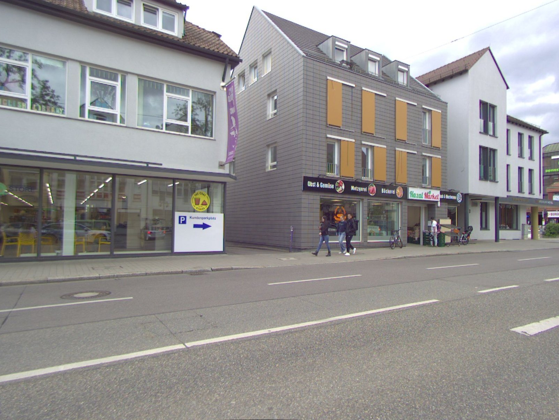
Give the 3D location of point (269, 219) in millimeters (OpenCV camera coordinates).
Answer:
(-517, 521, 18428)

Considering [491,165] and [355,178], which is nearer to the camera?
[355,178]

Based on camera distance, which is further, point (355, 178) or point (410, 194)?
point (410, 194)

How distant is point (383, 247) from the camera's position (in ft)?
58.2

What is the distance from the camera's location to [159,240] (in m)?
13.5

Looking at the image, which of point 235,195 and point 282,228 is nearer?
point 282,228

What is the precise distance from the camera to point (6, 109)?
10.3m

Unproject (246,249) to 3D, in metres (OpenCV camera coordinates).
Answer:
(-1.53, 1.75, 15.95)

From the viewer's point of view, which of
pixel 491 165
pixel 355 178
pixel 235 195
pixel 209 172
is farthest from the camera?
pixel 491 165

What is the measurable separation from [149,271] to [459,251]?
569 inches

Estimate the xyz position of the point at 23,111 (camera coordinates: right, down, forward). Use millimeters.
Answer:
(-8098, -2978, 10562)

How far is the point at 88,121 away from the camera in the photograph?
11582 mm

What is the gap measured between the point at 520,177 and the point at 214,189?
32670 millimetres

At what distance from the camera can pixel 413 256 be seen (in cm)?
1434

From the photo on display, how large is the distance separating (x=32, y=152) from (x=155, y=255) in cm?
486

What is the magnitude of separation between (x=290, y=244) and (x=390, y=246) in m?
5.30

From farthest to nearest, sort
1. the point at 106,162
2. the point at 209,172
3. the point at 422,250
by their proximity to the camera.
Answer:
the point at 422,250 → the point at 209,172 → the point at 106,162

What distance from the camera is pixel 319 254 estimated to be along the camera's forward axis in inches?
561

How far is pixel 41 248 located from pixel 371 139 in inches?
632

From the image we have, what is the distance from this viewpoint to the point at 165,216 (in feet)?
56.1

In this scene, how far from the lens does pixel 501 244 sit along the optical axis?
71.2 ft

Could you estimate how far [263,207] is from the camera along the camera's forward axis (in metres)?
19.0

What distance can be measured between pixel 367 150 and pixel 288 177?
16.9ft
